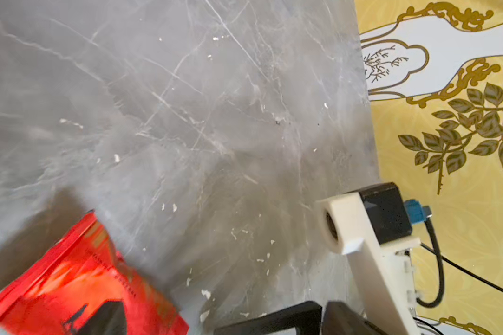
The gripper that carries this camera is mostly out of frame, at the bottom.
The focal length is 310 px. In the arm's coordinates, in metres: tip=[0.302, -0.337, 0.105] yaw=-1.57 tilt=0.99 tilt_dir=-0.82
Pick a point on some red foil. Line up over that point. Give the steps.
Red foil: pixel (79, 292)
Spot straight below the gripper: (88, 270)
Error right in the picture ≈ -0.004 m
Error up in the picture ≈ -0.009 m
Picture right, in the arm's axes = (cos(yaw), sin(yaw)) = (cos(-1.57), sin(-1.57)) = (0.001, -1.000)
Picture up, in the arm's axes = (-sin(yaw), cos(yaw)) = (1.000, 0.001)
Move = error right · picture right + error up · picture up = -0.004 · (0.001, -1.000) + (-0.009) · (1.000, 0.001) = (-0.009, 0.004) m
Goal = tip + move = (0.302, -0.337) + (-0.009, 0.004) = (0.293, -0.333) m
Length of the move = √((-0.009)² + 0.004²) = 0.010 m
Lined up before moving (within 0.02 m)? 0.010 < 0.02, so yes
